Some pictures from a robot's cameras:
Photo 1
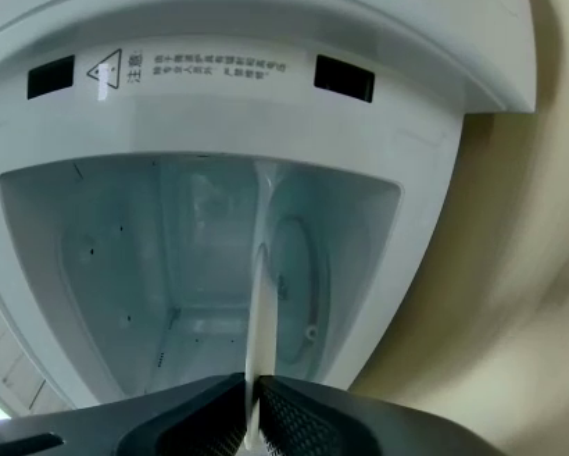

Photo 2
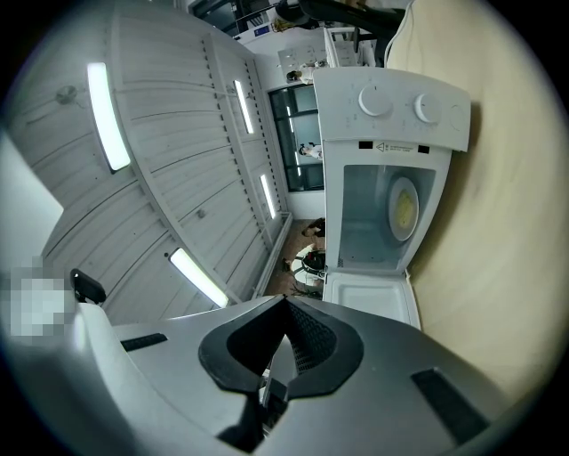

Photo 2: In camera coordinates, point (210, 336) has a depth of 0.048 metres.
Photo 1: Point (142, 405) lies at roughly 0.046 metres from the camera.
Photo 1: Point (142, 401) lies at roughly 0.049 metres from the camera.
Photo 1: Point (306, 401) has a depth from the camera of 0.064 metres.
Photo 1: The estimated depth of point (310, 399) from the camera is 0.064 metres.
